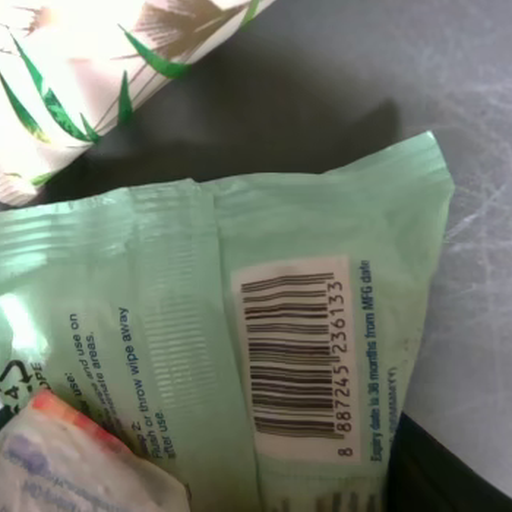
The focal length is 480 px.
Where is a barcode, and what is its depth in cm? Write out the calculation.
Pixel: (294, 302)
Opposite edges: (289, 262), (308, 456)
Size in pixels = √((308 − 289)² + (456 − 262)²) = 195 px
Real size ≈ 2.7 cm
Depth = focal length × real size ÷ size in pixels = 480 × 2.7 ÷ 195 = 6.6 cm
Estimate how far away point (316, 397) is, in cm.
6.3
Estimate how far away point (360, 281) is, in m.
0.061
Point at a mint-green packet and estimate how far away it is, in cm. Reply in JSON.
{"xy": [206, 306], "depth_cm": 6.4}
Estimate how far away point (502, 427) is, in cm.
9.2
